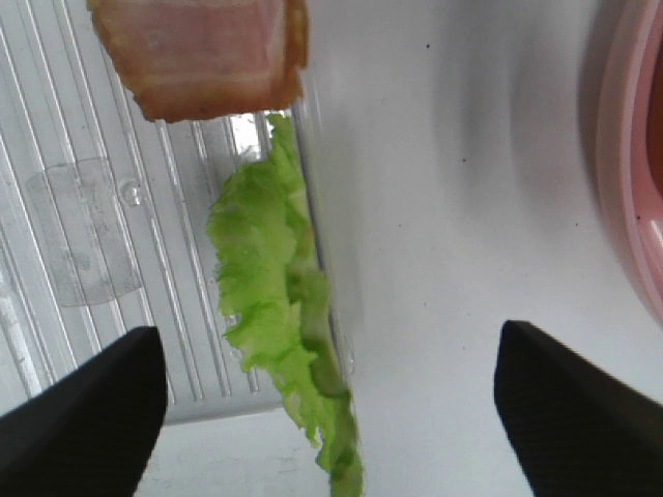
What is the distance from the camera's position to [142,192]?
179 millimetres

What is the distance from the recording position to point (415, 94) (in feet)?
0.562

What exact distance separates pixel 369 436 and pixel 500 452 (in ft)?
0.177

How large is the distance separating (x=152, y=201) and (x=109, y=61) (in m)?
0.047

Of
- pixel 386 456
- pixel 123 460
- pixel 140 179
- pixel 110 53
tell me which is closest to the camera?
pixel 123 460

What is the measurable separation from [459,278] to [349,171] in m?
0.057

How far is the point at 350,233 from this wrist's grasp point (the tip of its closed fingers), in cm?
7.0

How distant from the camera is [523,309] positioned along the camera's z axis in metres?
0.192

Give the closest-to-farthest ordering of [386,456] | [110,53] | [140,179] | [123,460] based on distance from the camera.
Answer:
[123,460] < [110,53] < [140,179] < [386,456]

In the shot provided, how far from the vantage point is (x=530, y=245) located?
18.6 cm

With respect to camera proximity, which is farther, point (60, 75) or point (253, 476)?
point (253, 476)

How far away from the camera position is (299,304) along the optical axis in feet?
0.320

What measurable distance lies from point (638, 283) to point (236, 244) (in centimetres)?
13.2

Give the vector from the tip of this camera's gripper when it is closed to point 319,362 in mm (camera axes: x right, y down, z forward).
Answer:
(-2, -6, -25)

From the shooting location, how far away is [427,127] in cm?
17.4

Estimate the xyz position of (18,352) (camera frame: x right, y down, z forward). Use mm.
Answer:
(-117, 48, 195)

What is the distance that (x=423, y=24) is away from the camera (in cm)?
16.6

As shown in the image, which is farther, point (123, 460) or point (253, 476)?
point (253, 476)

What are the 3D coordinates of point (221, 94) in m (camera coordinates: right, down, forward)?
(-0.034, -0.042, 0.163)

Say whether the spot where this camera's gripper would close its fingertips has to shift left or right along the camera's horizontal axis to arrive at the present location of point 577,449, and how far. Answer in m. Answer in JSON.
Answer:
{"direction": "right", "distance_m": 0.042}

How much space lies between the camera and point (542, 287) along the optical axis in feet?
0.624

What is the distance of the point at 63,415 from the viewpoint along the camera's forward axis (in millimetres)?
80

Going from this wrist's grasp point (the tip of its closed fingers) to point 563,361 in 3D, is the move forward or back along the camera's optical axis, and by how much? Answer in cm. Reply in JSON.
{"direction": "back", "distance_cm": 2.4}

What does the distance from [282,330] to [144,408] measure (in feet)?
0.256

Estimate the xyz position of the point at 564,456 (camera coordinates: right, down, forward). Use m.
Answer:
(0.042, 0.041, 0.092)

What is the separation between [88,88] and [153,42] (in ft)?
0.099

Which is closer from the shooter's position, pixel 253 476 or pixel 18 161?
pixel 18 161
